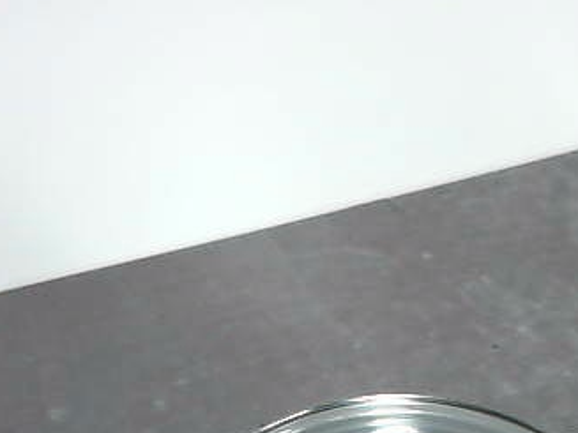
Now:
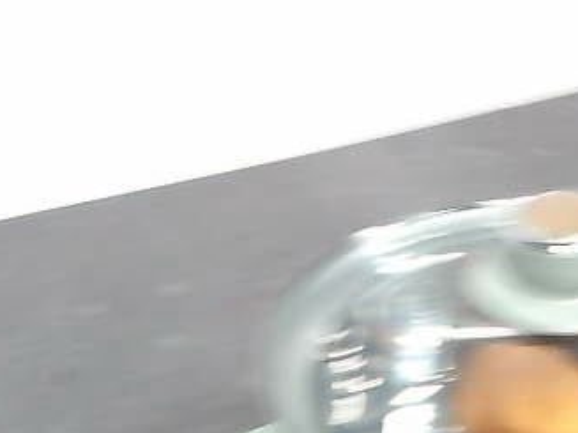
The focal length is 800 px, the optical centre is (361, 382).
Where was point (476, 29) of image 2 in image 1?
[358, 126]
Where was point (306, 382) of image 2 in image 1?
out of view
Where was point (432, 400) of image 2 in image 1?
out of view
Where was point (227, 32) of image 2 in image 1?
[111, 137]
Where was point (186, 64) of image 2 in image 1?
[69, 168]
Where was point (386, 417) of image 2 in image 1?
out of view
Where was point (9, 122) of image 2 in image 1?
out of view
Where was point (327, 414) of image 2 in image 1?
out of view
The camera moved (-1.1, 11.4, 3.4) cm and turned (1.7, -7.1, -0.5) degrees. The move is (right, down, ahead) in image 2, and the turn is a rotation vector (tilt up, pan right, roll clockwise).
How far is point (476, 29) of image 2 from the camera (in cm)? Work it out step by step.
Same point in image 1: (358, 126)
Lens distortion: small
Without the rotation = (358, 126) rotated by (-1.7, 7.1, 0.5) degrees = (459, 151)
Parallax in y = 151 - 29 = 122 px
Pixels from centre = 151 - 382 = -231 px
Depth = (focal length * move down - pixels from centre * move ahead) / parallax = (800 * 11.4 - (-231) * 3.4) / 122 = (9120 - (-785.4)) / 122 = 9905.4 / 122 = 81.2 cm
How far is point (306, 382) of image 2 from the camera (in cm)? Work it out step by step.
Same point in image 1: out of view, so can't triangulate
Depth by eye ~ 32.6 cm
